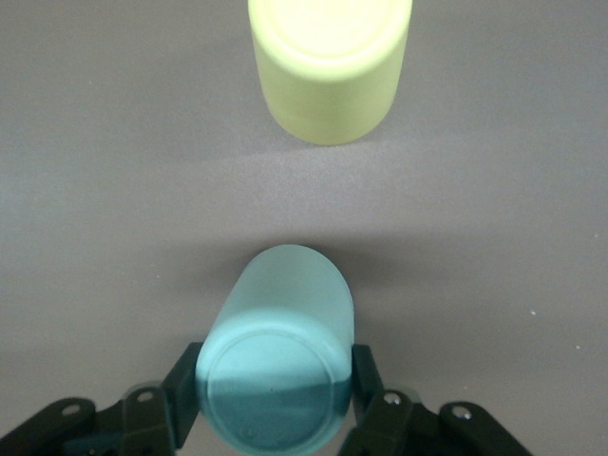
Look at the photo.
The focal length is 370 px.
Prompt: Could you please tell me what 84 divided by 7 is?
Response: It is 12

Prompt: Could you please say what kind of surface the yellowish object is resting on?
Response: The yellowish object is on a plain grey surface.

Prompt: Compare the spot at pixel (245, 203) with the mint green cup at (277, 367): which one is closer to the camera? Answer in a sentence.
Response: When the spot at pixel (245, 203) and the mint green cup at (277, 367) are compared by distance to the camera, the closer is the mint green cup at (277, 367).

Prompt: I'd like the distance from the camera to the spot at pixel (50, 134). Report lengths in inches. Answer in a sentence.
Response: The distance between the lens and the spot at pixel (50, 134) is 8.5 in.

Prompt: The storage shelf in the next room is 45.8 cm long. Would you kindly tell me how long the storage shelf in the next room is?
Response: 45.8 cm

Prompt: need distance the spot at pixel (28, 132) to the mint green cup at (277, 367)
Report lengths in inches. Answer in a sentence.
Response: The mint green cup at (277, 367) lies at a distance from the spot at pixel (28, 132) of about 8.2 in.

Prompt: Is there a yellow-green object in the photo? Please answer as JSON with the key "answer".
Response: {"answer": "yes"}

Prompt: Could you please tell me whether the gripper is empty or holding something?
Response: The gripper is holding something.

